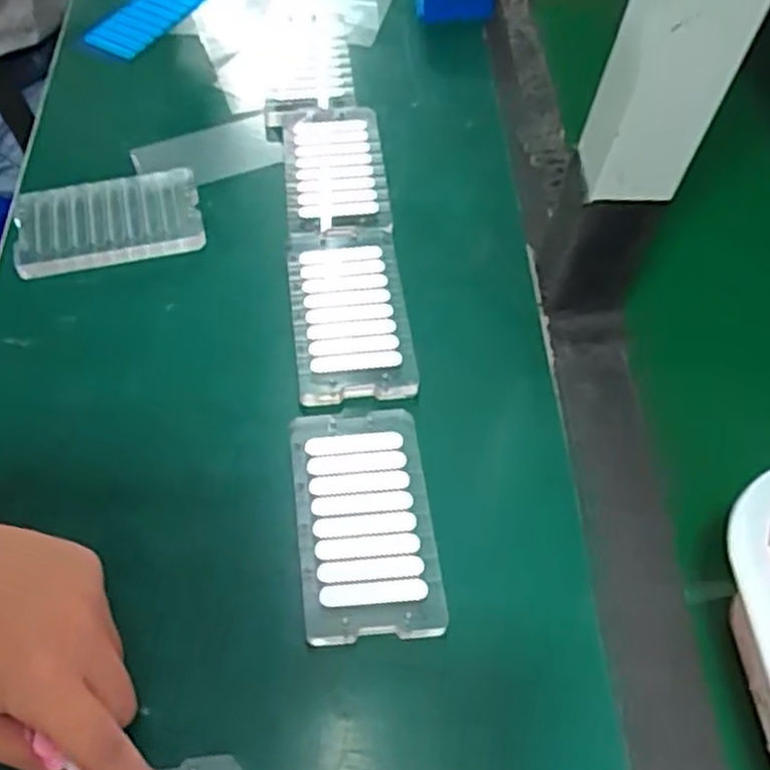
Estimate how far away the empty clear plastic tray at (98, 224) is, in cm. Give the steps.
Opposite edges: (12, 244), (200, 213)
Physical span ≈ 12.6 cm
Span in the image = √((200 - 12)² + (244 - 213)²) = 191 px
Focal length ≈ 790 px
Depth = focal length · physical span / span in the image = 790 · 12.6 / 191 = 52.1 cm
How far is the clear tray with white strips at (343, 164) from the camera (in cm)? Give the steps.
Opposite edges: (329, 108), (329, 230)
Physical span ≈ 8.3 cm
Span in the image = 230 - 108 = 122 px
Depth = focal length · physical span / span in the image = 790 · 8.3 / 122 = 53.7 cm
